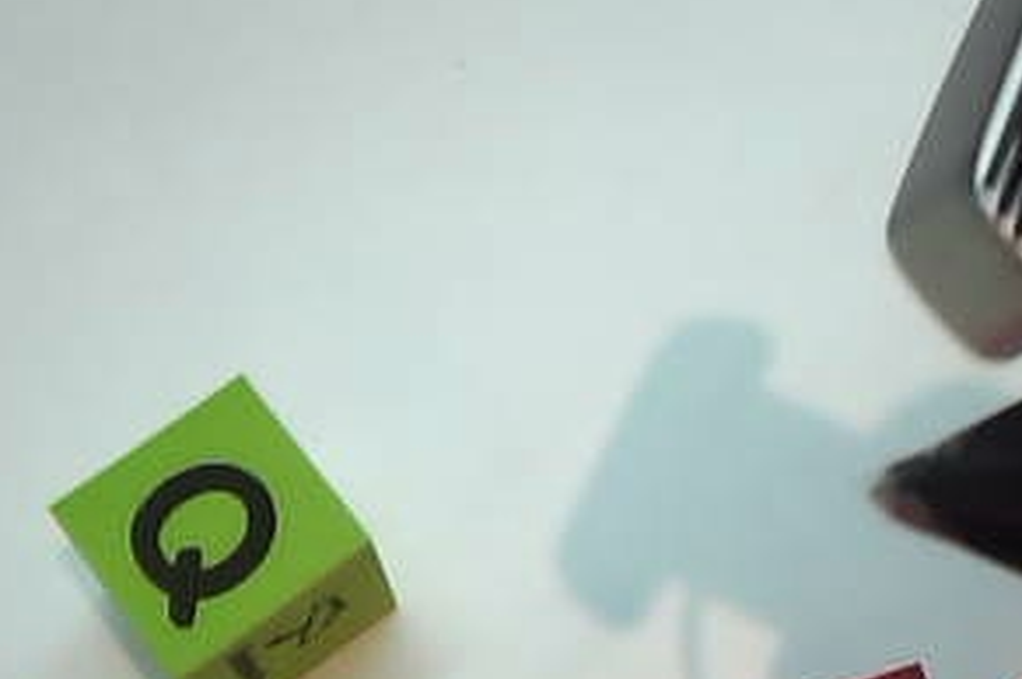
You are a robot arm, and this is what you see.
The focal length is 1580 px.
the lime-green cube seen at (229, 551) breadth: 5.0 centimetres.
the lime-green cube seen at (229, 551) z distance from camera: 34.1 centimetres.
